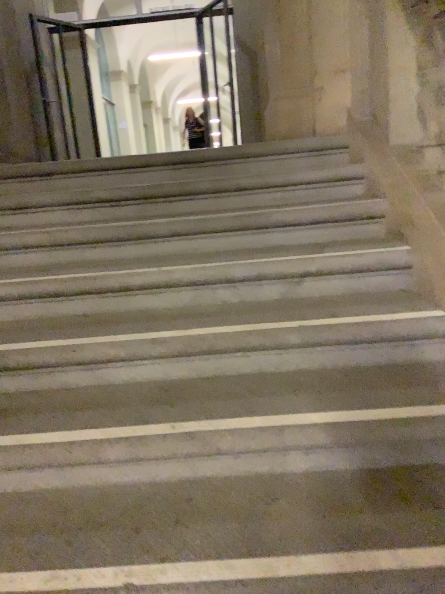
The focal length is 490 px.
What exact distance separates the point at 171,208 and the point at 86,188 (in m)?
0.52

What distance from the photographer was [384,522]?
1.10 m

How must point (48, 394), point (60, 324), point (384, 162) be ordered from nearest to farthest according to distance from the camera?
point (48, 394)
point (60, 324)
point (384, 162)

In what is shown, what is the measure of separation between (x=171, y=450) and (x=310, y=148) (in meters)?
1.87

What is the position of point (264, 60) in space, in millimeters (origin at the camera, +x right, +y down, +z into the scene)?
(269, -1448, 3090)

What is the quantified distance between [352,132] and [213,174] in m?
0.71

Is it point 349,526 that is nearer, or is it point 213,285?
point 349,526

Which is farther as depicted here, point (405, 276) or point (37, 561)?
point (405, 276)

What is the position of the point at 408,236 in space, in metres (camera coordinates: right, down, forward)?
(0.68, -0.20, 1.79)

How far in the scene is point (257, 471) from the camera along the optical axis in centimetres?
129

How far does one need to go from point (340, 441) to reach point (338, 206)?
120 centimetres

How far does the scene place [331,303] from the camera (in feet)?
5.66

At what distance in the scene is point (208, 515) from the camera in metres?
1.16

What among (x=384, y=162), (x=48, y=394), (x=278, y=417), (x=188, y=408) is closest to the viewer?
(x=278, y=417)

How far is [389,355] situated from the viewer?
1526mm

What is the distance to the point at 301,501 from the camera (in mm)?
1187

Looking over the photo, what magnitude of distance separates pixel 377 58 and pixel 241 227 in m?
0.93

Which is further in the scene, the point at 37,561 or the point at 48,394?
the point at 48,394

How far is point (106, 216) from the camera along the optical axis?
2.22 metres

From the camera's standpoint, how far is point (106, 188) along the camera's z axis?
8.11ft

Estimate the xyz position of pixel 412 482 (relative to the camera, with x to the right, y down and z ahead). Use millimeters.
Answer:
(473, 475, 1214)

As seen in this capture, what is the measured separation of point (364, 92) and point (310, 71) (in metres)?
0.32

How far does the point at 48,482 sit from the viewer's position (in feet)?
4.31
